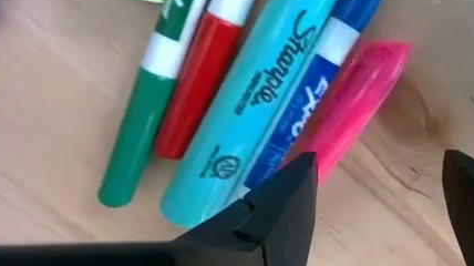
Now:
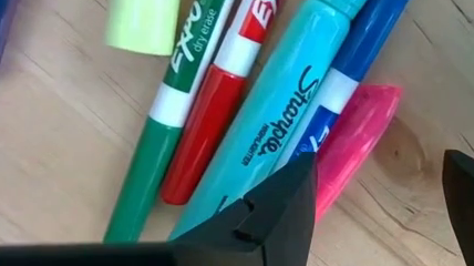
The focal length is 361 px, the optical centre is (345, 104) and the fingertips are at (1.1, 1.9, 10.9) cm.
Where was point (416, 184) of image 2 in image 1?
[419, 143]
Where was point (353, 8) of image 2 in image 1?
out of view
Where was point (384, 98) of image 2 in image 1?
[390, 57]
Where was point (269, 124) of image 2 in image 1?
[262, 71]
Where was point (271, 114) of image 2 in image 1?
[265, 62]
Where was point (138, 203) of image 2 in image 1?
[133, 159]
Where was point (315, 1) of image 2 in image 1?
out of view
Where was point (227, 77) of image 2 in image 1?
[222, 25]
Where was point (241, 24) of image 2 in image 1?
out of view
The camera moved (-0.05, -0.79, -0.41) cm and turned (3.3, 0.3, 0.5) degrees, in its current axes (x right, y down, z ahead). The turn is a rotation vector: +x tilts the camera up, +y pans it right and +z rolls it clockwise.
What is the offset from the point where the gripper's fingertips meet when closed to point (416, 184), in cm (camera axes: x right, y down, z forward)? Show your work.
In image 1: (419, 143)
Lens distortion: small
Corrected for the turn = (419, 143) rotated by (-3.3, -0.3, -0.5) degrees = (418, 163)
Disparity in y = 163 - 184 = -21 px
Pixels from centre = 163 - 104 = 59 px
Depth = (focal length * move down - pixels from centre * move ahead) / disparity = (361 * (-0.79) - 59 * (-0.41)) / (-21) = (-285.19 - (-24.19)) / (-21) = -261 / (-21) = 12.4 cm
Right of the camera = (x - centre x) * depth / focal length = (416 - 345) * 12.4 / 361 = 2.4 cm
Down from the camera = (y - centre y) * depth / focal length = (184 - 104) * 12.4 / 361 = 2.7 cm
From the fingertips = (right, down, depth) - fingertips = (2.4, 2.7, 12.4) - (1.1, 1.9, 10.9) = (1.3, 0.8, 1.5) cm
Would the fingertips close on that exact spot? maybe
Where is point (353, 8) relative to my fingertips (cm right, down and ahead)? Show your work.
In image 1: out of view, so can't triangulate
Depth by eye ~ 10.2 cm
Right of the camera = (x - centre x) * depth / focal length = (353 - 345) * 10.2 / 361 = 0.2 cm
Down from the camera = (y - centre y) * depth / focal length = (8 - 104) * 10.2 / 361 = -2.7 cm
From the fingertips = (right, down, depth) - fingertips = (0.2, -2.7, 10.2) - (1.1, 1.9, 10.9) = (-0.9, -4.6, -0.7) cm
Would the fingertips close on that exact spot? no
